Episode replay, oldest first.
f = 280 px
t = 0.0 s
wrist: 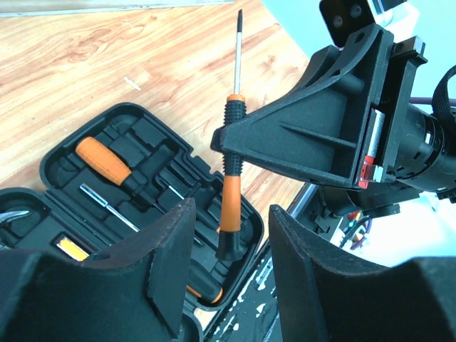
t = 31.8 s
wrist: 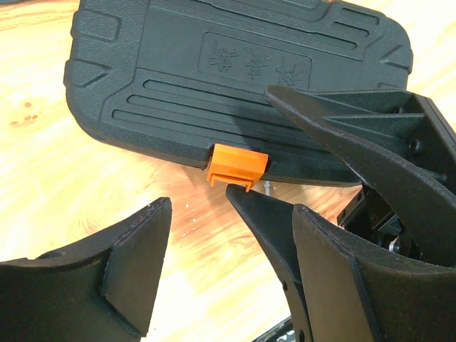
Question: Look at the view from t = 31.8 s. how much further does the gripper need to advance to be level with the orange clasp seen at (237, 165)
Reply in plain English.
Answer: Counting only the direction the gripper points, the orange clasp seen at (237, 165) is ahead of the jaw tips by 4.6 centimeters.

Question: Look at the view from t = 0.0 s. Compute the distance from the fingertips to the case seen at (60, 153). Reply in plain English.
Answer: The gap from the gripper tips to the case seen at (60, 153) is around 23.6 centimeters.

